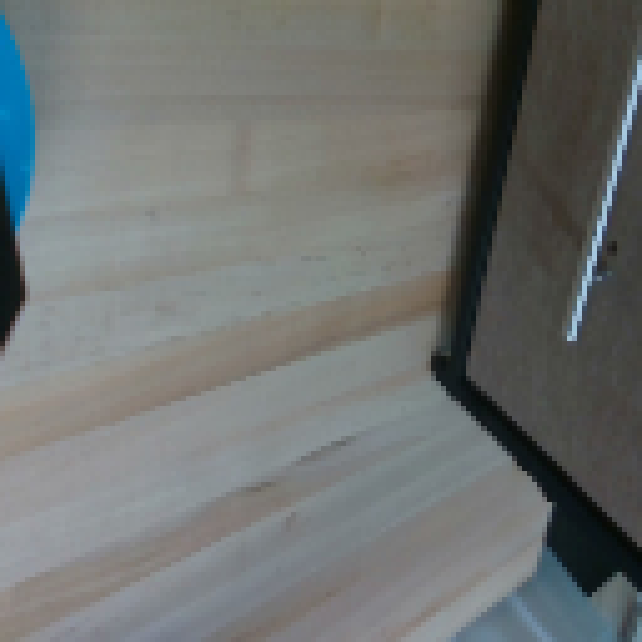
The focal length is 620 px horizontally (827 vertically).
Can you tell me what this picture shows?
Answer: It is a slightly blurry, tilted close-up of a pale wooden surface beside a dark-edged brown panel, with part of something bright blue at the left edge.
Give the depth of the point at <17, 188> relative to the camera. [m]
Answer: 0.303 metres.
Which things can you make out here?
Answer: I can see a light wooden surface, a brown panel with a black edge and a thin white strip, and parts of a blue object and a black object at the left.
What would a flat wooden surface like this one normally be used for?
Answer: A surface like this is normally used for putting things down or working on.
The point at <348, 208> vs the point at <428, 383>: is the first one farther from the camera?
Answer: No.
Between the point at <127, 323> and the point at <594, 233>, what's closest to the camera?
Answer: The point at <127, 323>.
